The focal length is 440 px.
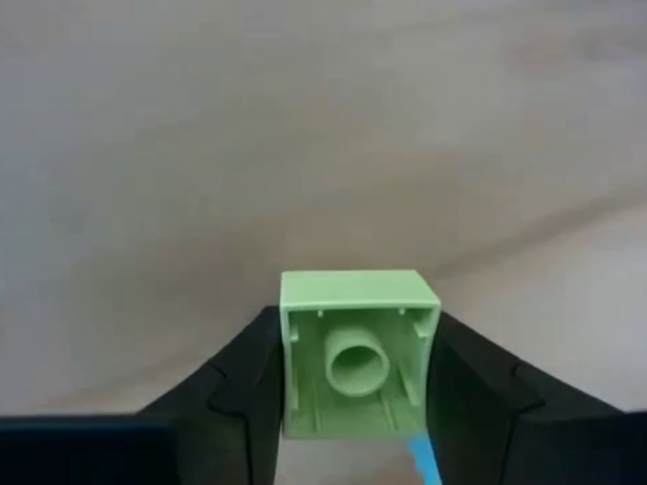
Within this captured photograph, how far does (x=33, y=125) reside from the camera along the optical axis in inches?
3.54

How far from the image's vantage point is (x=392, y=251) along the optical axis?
112mm

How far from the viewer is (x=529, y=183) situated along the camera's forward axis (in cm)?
11.2

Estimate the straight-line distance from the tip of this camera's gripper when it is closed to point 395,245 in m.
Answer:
0.022

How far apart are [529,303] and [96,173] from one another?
4.58 inches

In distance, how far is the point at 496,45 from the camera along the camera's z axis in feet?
0.329

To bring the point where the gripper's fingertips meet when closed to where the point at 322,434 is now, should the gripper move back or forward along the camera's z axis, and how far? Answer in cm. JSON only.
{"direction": "back", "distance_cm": 1.8}

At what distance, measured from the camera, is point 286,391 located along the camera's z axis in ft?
0.292

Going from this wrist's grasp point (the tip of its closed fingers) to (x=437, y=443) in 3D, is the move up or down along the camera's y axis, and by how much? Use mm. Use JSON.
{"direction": "down", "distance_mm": 20}

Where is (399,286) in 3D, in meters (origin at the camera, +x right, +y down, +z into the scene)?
(0.017, 0.010, 0.097)

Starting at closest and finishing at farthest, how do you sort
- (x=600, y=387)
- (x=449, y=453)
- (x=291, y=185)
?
(x=449, y=453), (x=291, y=185), (x=600, y=387)

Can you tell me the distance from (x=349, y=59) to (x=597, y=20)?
59 millimetres

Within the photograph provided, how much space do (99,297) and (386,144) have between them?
0.256ft

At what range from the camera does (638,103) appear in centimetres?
11.0

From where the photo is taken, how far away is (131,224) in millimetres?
99

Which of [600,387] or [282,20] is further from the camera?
[600,387]

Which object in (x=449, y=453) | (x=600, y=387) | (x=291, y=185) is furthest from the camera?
(x=600, y=387)

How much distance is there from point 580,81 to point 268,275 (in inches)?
3.49

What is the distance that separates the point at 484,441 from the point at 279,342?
3.9 centimetres

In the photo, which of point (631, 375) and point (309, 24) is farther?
point (631, 375)

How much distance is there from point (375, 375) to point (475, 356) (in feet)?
0.078

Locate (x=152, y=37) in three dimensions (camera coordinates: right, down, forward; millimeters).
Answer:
(-35, -42, 89)

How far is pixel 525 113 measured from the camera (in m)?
0.106

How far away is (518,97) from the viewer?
0.105 metres

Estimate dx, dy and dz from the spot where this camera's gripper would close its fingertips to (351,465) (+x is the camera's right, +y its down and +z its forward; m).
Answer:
(0.001, 0.048, 0.022)

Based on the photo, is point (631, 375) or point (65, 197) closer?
point (65, 197)

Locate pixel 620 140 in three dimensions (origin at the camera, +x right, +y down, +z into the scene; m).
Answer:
(0.076, -0.026, 0.112)
